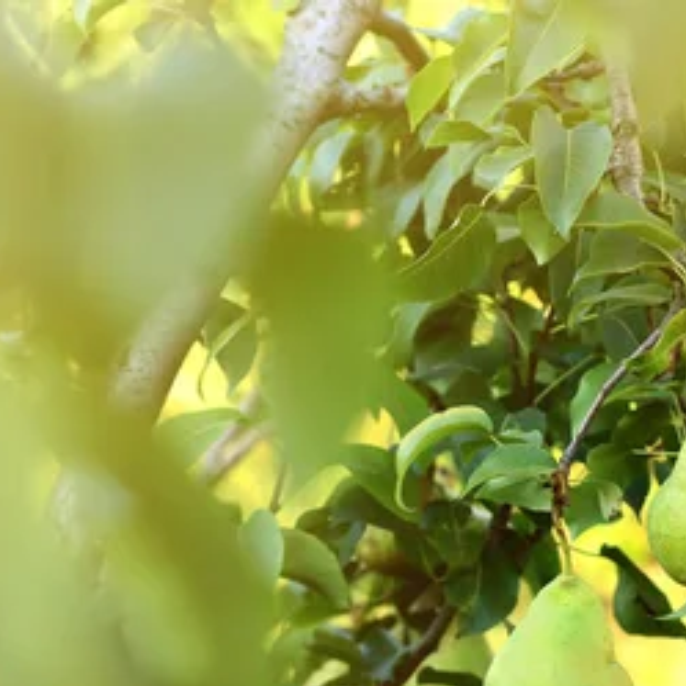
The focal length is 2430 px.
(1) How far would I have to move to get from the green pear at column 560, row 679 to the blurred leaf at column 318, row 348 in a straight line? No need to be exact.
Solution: 77 centimetres
